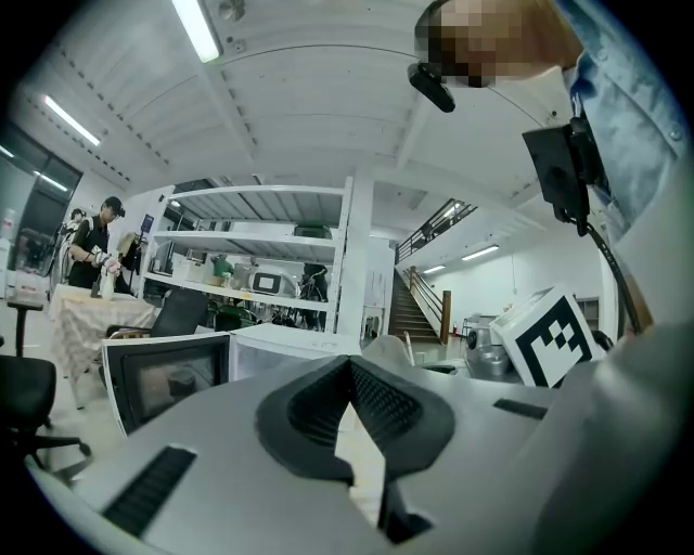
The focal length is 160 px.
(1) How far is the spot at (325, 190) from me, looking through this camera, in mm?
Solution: roughly 1109 millimeters
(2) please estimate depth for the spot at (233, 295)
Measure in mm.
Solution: roughly 967 millimeters
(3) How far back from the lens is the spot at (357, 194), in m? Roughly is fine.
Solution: roughly 1.61 meters
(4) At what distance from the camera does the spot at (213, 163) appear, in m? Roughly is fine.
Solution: roughly 1.70 meters
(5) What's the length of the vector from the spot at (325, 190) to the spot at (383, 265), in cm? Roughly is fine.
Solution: roughly 271 centimeters
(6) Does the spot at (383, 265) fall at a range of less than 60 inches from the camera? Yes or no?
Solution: no
